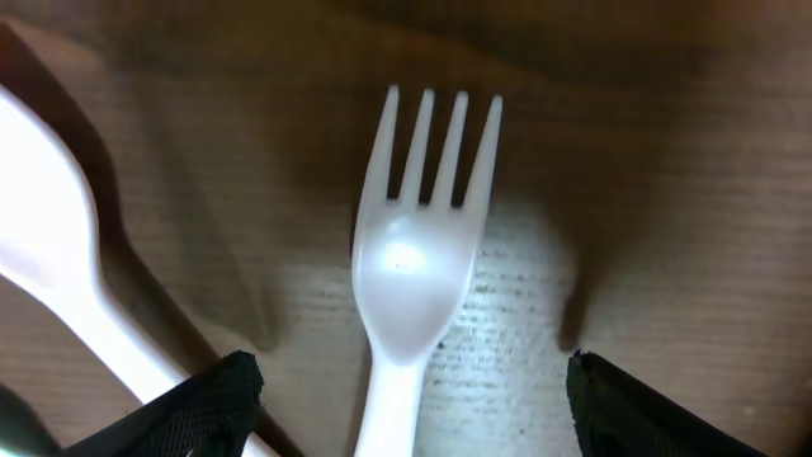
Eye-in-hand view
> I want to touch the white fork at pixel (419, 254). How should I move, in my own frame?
0.3 cm to the right / 3.1 cm up / 0.2 cm forward.
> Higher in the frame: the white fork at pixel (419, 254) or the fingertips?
The white fork at pixel (419, 254).
